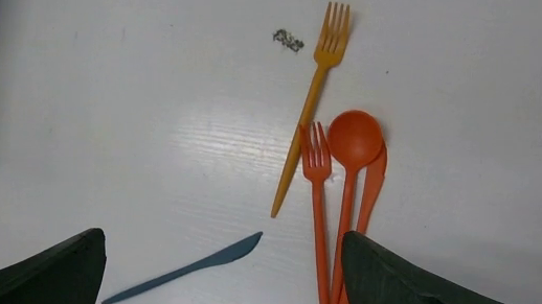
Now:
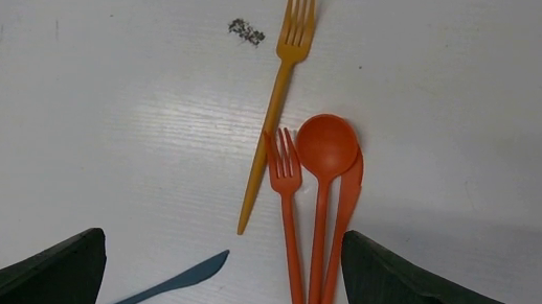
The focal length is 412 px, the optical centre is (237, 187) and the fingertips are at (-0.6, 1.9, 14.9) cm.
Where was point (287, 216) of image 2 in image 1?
[316, 202]
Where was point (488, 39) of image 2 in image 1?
[504, 49]
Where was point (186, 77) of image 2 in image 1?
[234, 78]
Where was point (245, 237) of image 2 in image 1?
[278, 220]
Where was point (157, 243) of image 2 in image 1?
[198, 224]
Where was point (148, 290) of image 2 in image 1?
[187, 266]
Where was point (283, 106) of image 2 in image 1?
[318, 105]
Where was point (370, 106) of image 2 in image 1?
[395, 105]
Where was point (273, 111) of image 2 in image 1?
[308, 108]
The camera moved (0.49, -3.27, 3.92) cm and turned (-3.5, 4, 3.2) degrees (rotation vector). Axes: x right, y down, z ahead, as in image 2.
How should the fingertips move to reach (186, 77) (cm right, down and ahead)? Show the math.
Match in image 1: (234, 78)
Lens distortion: small
Corrected for the turn = (234, 78) rotated by (3.5, -4, -3.2) degrees = (198, 51)
Disparity in y = 51 - 77 = -26 px
Pixels from centre = 51 - 187 = -136 px
Depth = (focal length * move down - pixels from centre * move ahead) / disparity = (412 * (-3.27) - (-136) * 3.92) / (-26) = (-1347.24 - (-533.12)) / (-26) = -814.12 / (-26) = 31.3 cm
Right of the camera = (x - centre x) * depth / focal length = (186 - 237) * 31.3 / 412 = -3.9 cm
Down from the camera = (y - centre y) * depth / focal length = (77 - 187) * 31.3 / 412 = -8.4 cm
Offset = (right, down, depth) - fingertips = (-3.9, -8.4, 31.3) - (-0.6, 1.9, 14.9) = (-3.3, -10.3, 16.4) cm
Would the fingertips close on that exact spot? no
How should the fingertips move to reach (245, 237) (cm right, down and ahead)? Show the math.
Match in image 1: (278, 220)
Lens distortion: small
Corrected for the turn = (278, 220) rotated by (3.5, -4, -3.2) degrees = (250, 193)
Disparity in y = 193 - 237 = -44 px
Pixels from centre = 193 - 187 = 6 px
Depth = (focal length * move down - pixels from centre * move ahead) / disparity = (412 * (-3.27) - 6 * 3.92) / (-44) = (-1347.24 - 23.52) / (-44) = -1370.76 / (-44) = 31.2 cm
Right of the camera = (x - centre x) * depth / focal length = (245 - 237) * 31.2 / 412 = 0.6 cm
Down from the camera = (y - centre y) * depth / focal length = (237 - 187) * 31.2 / 412 = 3.8 cm
Offset = (right, down, depth) - fingertips = (0.6, 3.8, 31.2) - (-0.6, 1.9, 14.9) = (1.2, 1.9, 16.3) cm
Would the fingertips close on that exact spot? no
